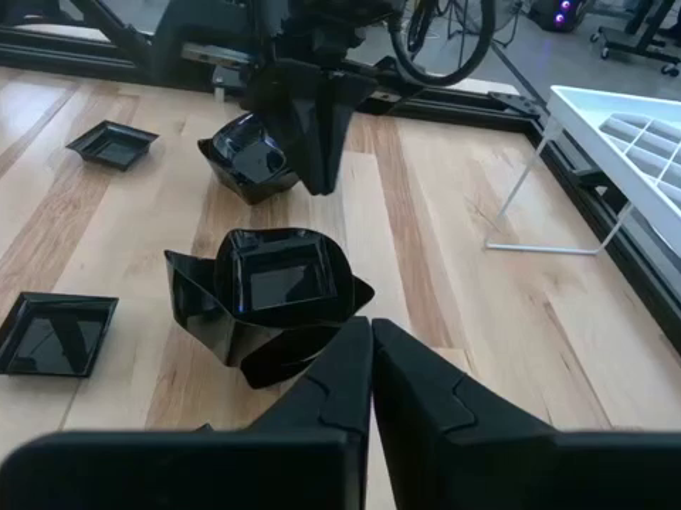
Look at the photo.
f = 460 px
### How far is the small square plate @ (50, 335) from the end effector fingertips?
about 264 mm

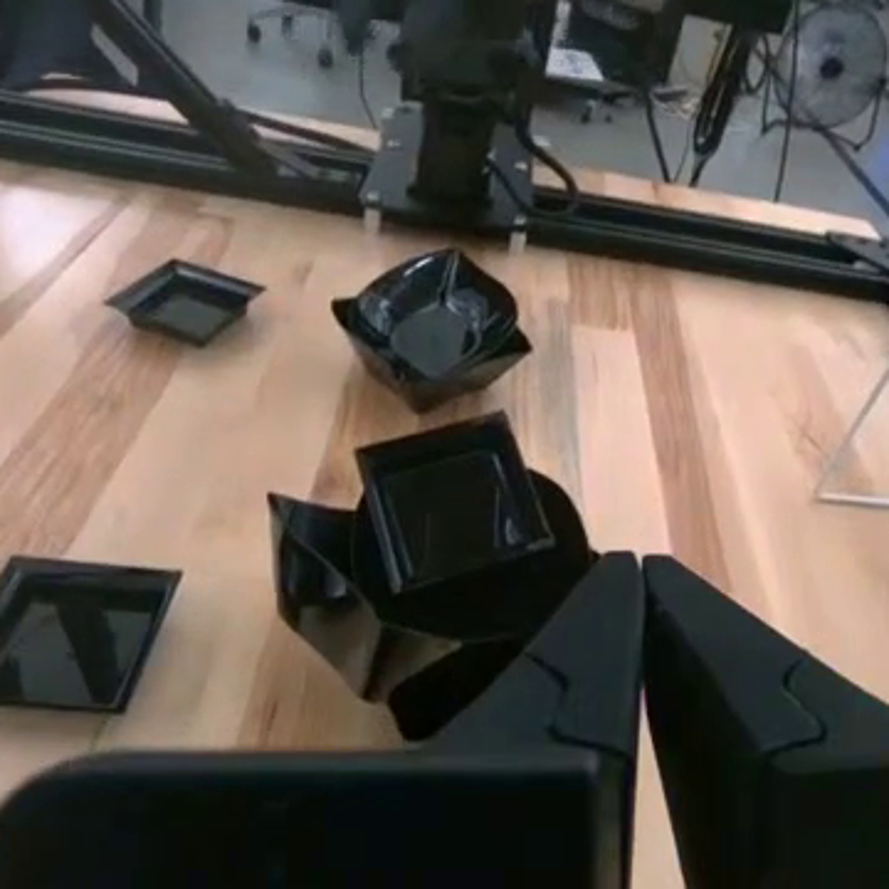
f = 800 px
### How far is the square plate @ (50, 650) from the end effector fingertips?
about 268 mm

